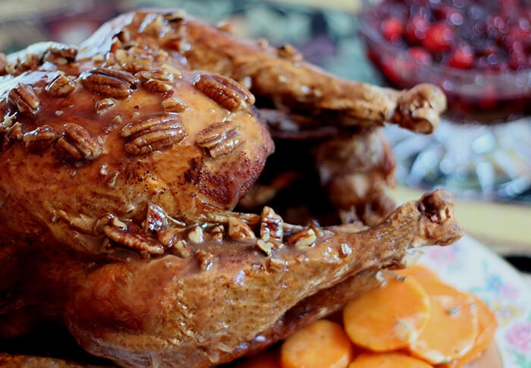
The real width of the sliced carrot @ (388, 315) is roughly 4 centimetres.
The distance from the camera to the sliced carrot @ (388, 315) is 44 centimetres.
